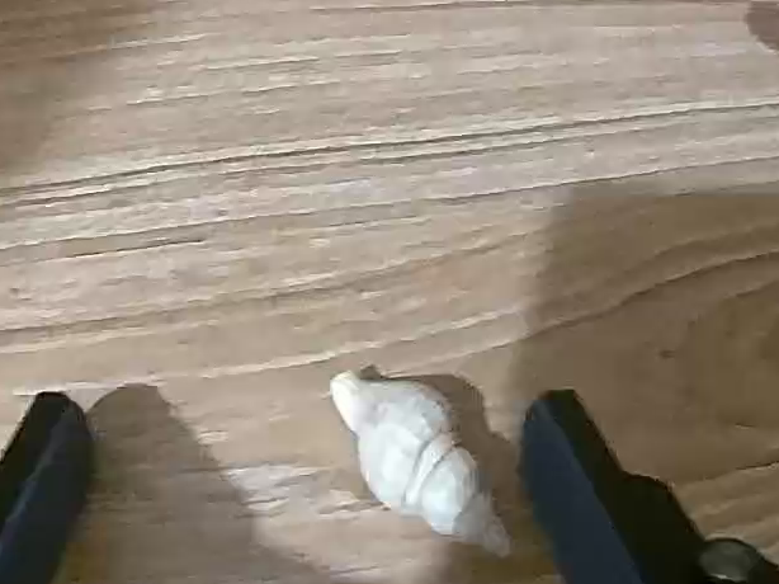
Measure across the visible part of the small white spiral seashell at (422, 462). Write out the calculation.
Real size: about 1.6 cm
Opposite edges: (367, 488), (462, 445)
Size in pixels = sqrt((462 - 367)^2 + (488 - 445)^2) = 104 px
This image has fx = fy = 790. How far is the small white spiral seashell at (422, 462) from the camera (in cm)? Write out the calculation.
Depth = focal length * real size / size in pixels = 790 * 1.6 / 104 = 12.2 cm
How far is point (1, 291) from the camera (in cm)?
14.2
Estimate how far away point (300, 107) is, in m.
0.174
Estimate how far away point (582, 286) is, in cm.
14.6
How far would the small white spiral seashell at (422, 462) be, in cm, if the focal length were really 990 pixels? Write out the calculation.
Depth = focal length * real size / size in pixels = 990 * 1.6 / 104 = 15.2 cm
